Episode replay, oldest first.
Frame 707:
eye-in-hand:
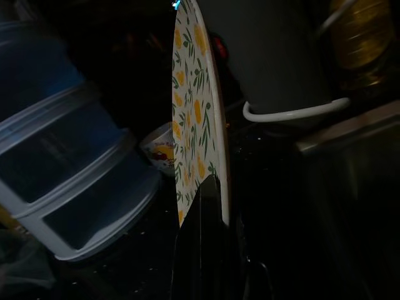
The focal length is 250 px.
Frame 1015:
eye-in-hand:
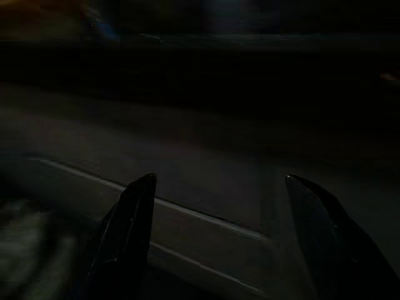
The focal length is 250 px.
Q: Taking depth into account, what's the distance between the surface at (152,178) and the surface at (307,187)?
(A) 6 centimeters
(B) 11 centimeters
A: (A)
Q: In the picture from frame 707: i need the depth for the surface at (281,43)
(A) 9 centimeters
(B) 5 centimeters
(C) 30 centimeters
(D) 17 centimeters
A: (C)
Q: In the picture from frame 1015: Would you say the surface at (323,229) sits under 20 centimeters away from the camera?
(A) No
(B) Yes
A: (B)
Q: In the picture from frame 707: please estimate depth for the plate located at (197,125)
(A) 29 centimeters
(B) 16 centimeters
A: (B)
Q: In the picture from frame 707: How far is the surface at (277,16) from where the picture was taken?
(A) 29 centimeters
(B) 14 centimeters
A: (A)
